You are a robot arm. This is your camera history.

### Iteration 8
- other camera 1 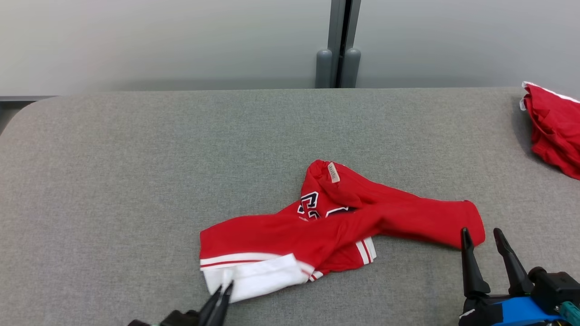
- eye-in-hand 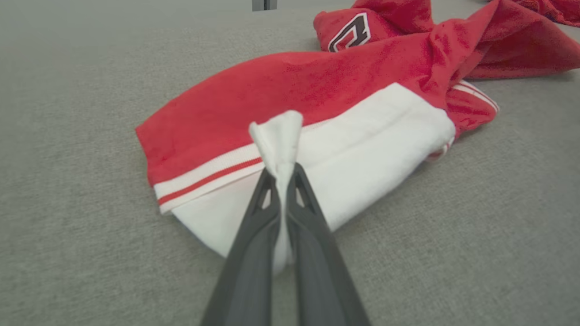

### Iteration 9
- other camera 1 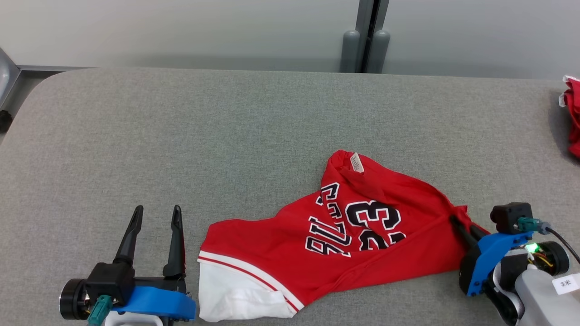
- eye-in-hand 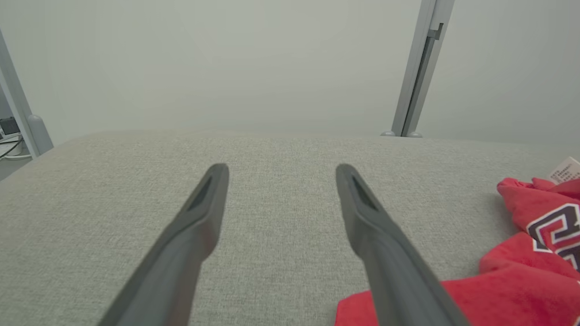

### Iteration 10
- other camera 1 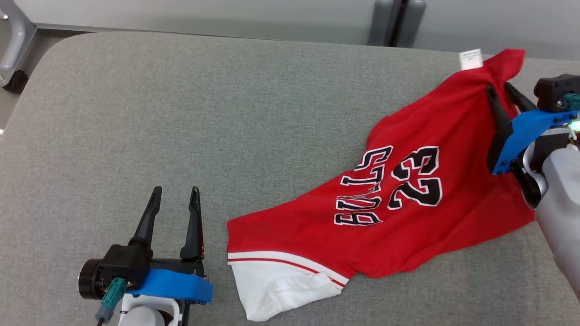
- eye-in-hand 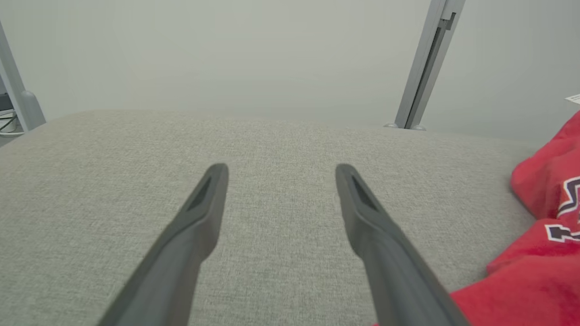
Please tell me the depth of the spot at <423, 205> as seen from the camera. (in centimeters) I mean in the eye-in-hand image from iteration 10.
Roughly 25.3 cm

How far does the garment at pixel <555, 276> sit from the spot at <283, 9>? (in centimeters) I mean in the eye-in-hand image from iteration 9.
Roughly 60.0 cm

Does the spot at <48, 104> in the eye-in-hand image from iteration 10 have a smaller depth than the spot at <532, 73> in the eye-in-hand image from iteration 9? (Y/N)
N

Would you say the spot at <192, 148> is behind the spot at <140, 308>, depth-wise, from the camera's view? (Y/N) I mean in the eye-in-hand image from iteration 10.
Y

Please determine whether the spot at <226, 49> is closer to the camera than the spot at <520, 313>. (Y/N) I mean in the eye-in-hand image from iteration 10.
N

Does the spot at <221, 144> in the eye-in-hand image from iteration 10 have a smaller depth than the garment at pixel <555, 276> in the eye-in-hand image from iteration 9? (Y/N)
N

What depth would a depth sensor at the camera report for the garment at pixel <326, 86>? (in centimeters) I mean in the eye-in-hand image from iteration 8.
Roughly 17.7 cm

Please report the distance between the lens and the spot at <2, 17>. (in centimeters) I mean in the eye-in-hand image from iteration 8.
Roughly 49.4 cm

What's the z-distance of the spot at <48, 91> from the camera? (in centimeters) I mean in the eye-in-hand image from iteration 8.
Roughly 21.6 cm

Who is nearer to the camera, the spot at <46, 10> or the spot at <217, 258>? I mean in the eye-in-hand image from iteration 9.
The spot at <217, 258>

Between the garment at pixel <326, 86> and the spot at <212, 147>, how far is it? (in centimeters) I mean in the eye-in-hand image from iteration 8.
Roughly 8.0 cm

